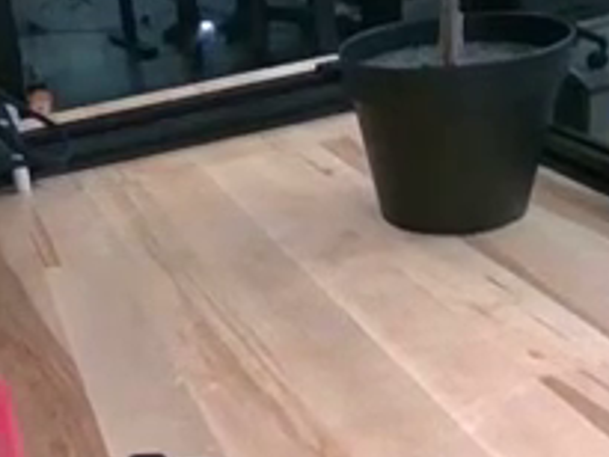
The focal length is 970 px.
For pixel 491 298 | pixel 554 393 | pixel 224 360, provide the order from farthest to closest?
pixel 491 298 > pixel 224 360 > pixel 554 393

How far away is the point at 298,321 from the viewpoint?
0.49 meters

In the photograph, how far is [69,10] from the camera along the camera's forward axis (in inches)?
146.07

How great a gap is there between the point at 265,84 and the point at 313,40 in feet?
8.75

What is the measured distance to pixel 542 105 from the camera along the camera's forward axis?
555 millimetres

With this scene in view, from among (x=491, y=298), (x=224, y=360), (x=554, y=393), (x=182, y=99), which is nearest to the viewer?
(x=554, y=393)

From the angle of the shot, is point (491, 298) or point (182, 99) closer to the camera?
point (491, 298)

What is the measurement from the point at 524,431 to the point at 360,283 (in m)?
0.15

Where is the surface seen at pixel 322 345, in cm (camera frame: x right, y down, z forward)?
(0.7, 5.6, 46.4)

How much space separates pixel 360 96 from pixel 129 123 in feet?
0.99

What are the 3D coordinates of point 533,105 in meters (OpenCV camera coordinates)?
(0.114, -0.062, 0.548)

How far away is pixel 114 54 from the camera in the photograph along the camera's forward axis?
3687 millimetres

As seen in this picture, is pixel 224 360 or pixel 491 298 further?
pixel 491 298

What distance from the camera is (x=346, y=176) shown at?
2.236 feet

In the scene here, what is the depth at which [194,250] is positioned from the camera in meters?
0.58

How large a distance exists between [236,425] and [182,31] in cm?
332.0

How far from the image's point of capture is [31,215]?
0.67m

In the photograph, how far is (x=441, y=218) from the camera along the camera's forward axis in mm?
570

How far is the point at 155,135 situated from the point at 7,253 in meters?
0.21

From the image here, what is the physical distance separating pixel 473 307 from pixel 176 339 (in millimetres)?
145

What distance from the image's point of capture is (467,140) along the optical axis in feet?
1.78

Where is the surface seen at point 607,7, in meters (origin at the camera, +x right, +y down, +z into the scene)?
(1.126, -0.838, 4.159)

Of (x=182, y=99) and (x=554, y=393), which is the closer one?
(x=554, y=393)
